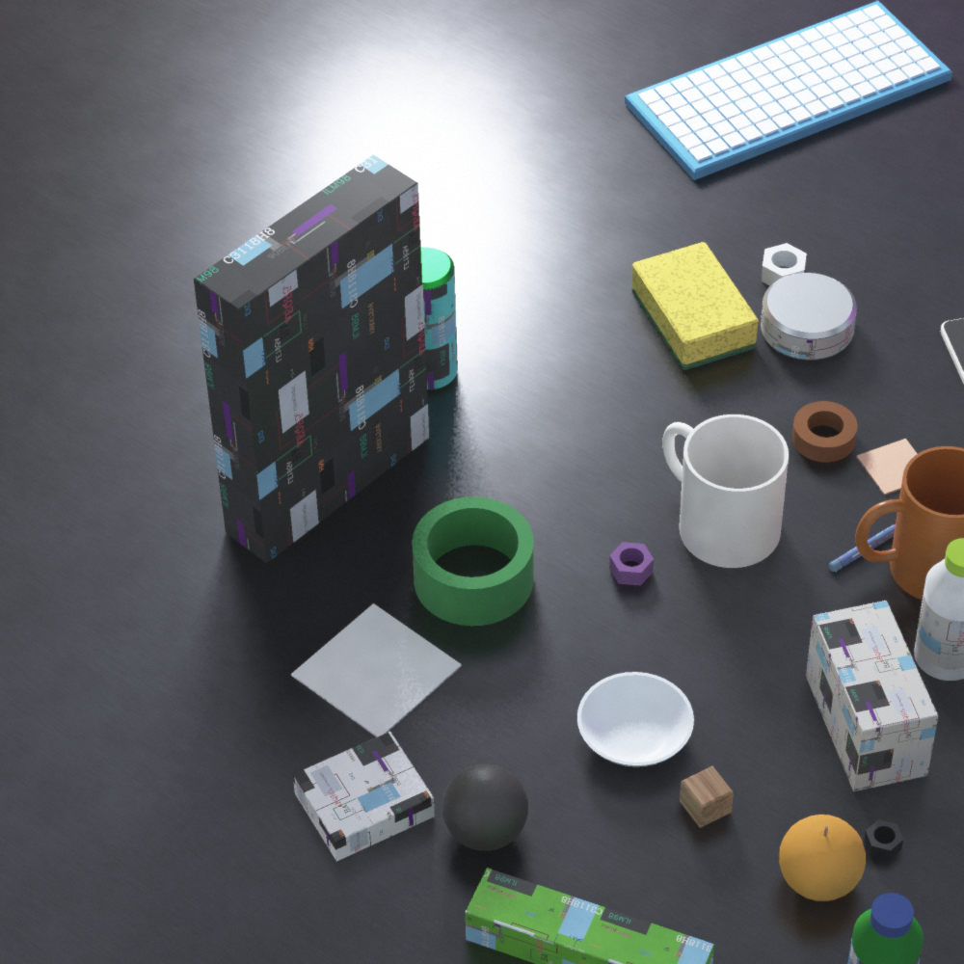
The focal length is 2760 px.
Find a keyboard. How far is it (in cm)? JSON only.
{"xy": [787, 89], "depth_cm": 272.7}
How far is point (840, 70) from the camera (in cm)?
274.1
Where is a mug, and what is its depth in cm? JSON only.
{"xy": [729, 512], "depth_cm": 228.3}
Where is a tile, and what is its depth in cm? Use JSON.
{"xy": [376, 670], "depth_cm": 226.4}
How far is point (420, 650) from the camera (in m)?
2.278
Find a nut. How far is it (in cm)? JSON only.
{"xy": [782, 258], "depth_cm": 257.2}
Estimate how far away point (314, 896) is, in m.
2.121
